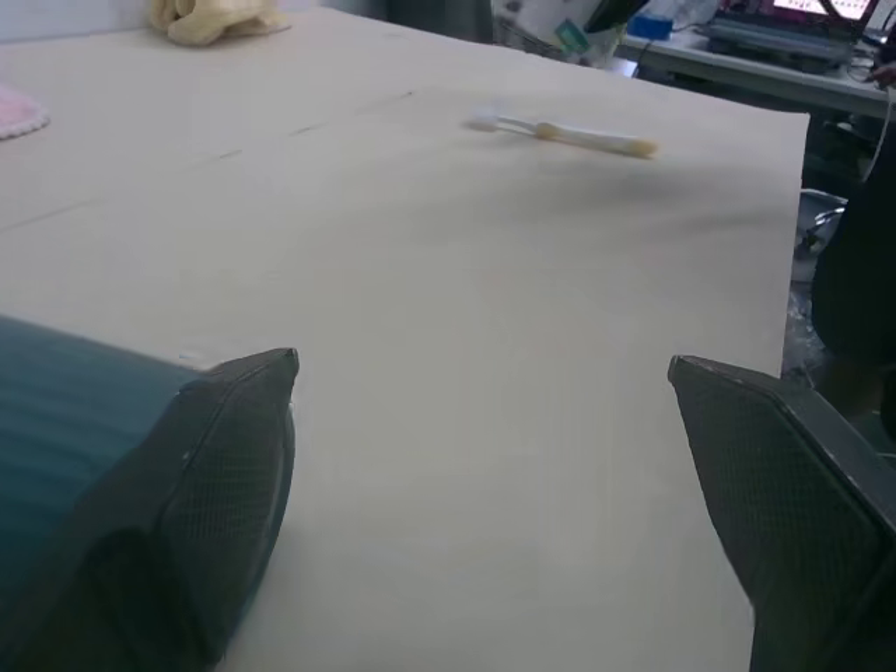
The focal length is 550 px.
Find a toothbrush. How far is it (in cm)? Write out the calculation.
Position in the image: (486, 119)
Edge pixels: (471, 118), (655, 150)
Size in pixels = sqrt((655 - 471)**2 + (150 - 118)**2) = 187 px
True size ~ 17.5 cm
Distance = focal length * true size / size in pixels = 550 * 17.5 / 187 = 51.5 cm
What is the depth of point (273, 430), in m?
0.088
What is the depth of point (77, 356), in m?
0.129
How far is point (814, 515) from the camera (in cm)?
6.3
